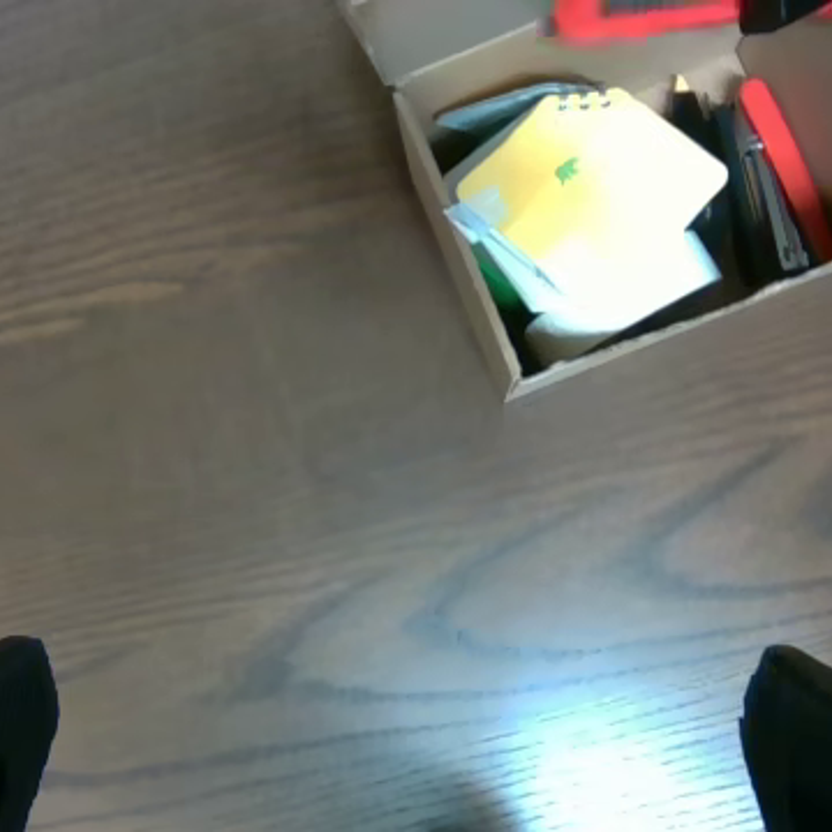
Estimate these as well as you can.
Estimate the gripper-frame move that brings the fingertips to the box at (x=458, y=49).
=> 2.8 centimeters right, 7.3 centimeters up, 28.0 centimeters forward.
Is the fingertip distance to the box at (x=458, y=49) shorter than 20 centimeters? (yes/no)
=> No.
